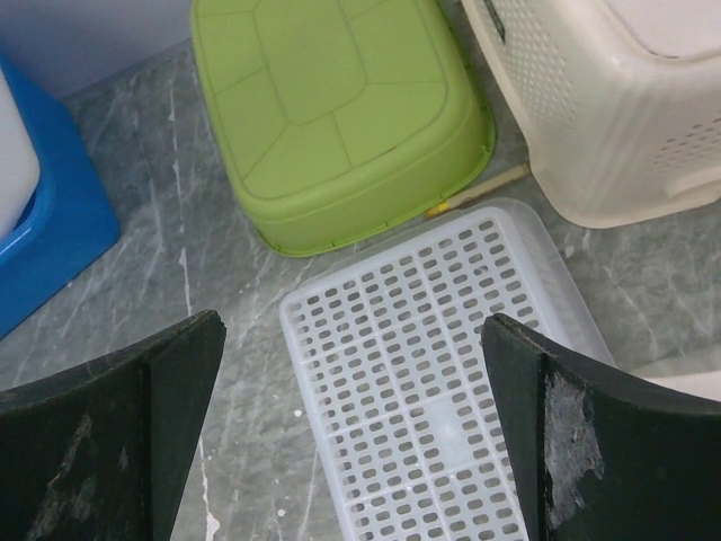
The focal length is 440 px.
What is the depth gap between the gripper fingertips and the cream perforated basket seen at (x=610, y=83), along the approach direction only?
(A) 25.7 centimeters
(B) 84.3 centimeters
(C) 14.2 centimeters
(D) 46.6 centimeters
C
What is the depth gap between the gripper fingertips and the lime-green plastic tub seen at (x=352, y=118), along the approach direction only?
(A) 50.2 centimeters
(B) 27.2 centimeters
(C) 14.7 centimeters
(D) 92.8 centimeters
B
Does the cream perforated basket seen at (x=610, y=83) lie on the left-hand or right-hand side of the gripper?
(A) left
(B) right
B
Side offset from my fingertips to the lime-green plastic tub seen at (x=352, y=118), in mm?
Left 13 millimeters
